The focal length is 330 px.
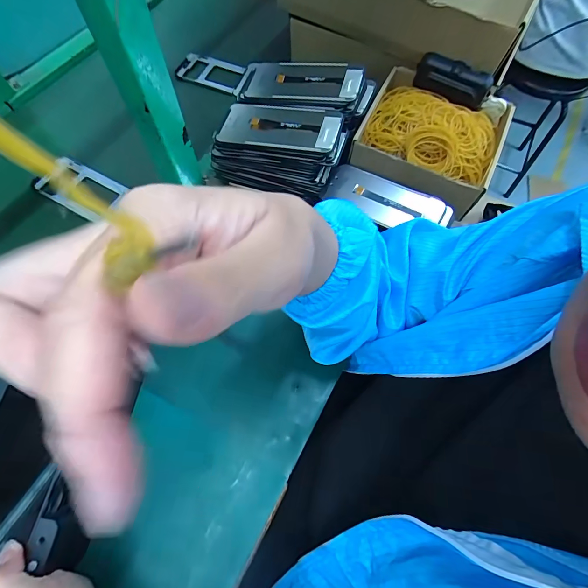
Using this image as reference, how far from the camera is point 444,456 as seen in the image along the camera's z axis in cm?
25.9

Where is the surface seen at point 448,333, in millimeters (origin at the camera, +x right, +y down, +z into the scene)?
(126, 33, 269)

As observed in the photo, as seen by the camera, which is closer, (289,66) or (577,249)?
(577,249)

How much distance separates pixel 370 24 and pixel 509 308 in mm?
482

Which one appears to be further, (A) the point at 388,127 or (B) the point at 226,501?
(A) the point at 388,127

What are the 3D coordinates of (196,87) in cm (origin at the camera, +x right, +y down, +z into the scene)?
(-18.2, -38.4, 61.1)

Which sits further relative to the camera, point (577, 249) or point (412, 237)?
point (412, 237)

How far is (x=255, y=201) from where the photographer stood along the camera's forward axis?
0.12 metres

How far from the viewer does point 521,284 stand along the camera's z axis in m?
0.24

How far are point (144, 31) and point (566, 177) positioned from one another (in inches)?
85.80

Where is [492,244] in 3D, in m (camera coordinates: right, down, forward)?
(0.168, -0.042, 0.277)

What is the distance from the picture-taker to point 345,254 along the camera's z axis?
253 millimetres

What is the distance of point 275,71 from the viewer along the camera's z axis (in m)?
0.46

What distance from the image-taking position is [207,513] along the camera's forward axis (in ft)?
1.12

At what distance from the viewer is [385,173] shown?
0.47 m

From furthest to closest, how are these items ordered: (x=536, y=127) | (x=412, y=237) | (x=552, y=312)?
(x=536, y=127)
(x=412, y=237)
(x=552, y=312)

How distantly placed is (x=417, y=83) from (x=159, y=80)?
0.38 m

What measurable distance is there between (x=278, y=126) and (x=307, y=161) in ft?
0.19

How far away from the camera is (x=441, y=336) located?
274mm

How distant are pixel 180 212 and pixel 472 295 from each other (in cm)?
24.8

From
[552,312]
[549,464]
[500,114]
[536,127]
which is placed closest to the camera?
[549,464]

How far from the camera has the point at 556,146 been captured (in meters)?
1.69

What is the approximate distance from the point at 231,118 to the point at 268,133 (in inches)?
2.54
